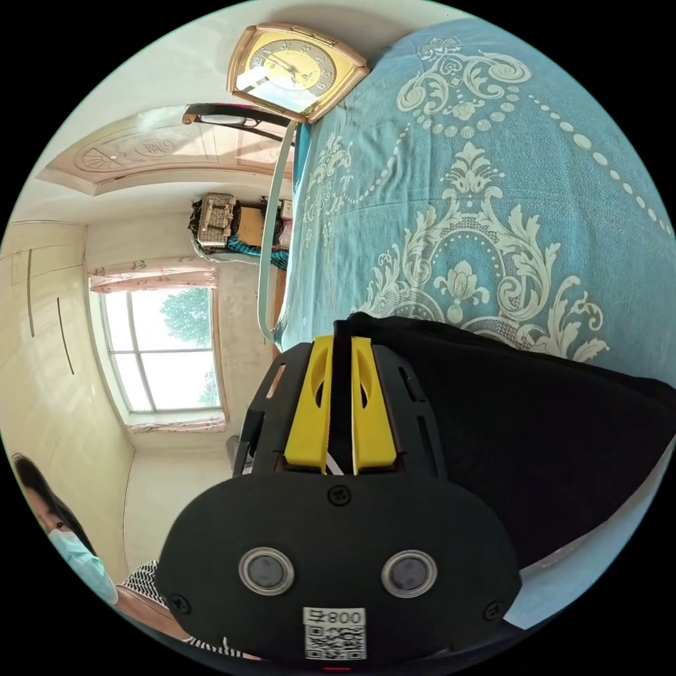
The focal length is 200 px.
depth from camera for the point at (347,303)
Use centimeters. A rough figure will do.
That's 36 cm.

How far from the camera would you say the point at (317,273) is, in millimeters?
473 mm or so.

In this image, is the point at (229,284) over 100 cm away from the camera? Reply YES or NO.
YES

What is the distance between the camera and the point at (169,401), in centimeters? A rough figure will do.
290 cm or so.

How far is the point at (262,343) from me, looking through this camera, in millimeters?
3131 mm.

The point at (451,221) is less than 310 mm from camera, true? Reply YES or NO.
YES

